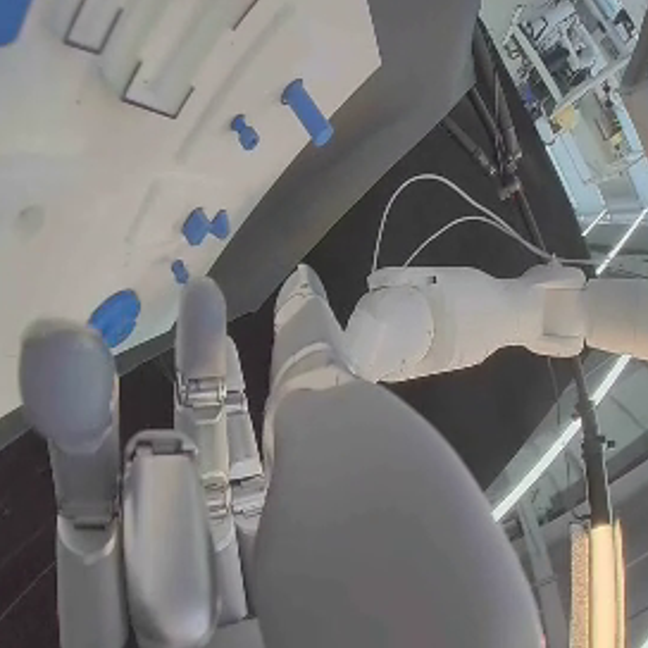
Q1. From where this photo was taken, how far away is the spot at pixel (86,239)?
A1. 18.1 centimetres.

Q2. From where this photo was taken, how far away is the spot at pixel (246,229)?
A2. 40.9 centimetres.

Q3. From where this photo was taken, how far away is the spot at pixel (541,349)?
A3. 44.9 centimetres.

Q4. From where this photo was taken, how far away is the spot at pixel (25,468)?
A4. 51.6 centimetres.

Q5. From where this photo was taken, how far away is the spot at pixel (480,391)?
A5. 102.4 centimetres.

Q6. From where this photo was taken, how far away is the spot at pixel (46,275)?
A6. 16.4 centimetres.

